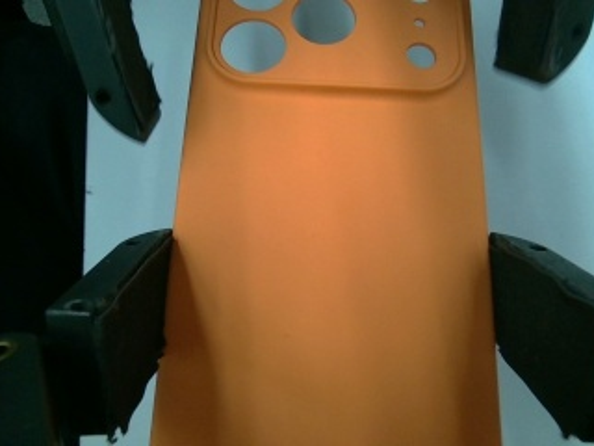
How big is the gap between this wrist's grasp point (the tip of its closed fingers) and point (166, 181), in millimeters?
91

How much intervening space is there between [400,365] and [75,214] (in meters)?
0.227

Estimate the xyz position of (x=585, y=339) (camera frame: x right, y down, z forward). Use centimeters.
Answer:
(4.2, 1.7, 6.0)

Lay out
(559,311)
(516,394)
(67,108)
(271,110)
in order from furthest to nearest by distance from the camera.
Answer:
(67,108)
(516,394)
(271,110)
(559,311)

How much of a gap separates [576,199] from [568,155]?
0.83 inches

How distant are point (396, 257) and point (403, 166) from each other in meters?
0.019

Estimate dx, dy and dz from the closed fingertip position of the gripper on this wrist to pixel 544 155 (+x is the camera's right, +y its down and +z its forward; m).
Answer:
(0.104, -0.037, 0.069)

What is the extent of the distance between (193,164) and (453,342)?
64 millimetres

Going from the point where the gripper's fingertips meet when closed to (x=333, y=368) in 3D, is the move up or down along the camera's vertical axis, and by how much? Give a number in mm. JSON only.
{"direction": "down", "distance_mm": 22}

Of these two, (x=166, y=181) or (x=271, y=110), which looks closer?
(x=271, y=110)

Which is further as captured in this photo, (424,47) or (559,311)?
(424,47)

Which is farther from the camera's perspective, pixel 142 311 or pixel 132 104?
pixel 132 104

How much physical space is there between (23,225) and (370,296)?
0.228m

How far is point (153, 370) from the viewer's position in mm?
75

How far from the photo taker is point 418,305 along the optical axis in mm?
80

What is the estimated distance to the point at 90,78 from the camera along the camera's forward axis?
88 mm

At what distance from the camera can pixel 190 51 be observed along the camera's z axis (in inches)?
7.57

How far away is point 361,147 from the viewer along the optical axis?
0.086 meters

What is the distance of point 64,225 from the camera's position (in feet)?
0.796

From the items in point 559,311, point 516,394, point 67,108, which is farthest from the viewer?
point 67,108

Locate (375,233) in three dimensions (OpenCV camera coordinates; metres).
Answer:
(0.016, 0.002, 0.083)

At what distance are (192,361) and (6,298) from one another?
196mm

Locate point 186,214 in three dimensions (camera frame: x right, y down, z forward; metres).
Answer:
(-0.023, -0.002, 0.084)

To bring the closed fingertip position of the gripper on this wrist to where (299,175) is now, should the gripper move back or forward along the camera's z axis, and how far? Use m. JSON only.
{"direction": "back", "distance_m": 0.027}

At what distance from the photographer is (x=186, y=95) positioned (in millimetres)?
186

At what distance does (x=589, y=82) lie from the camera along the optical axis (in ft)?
0.631

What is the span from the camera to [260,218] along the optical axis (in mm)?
83
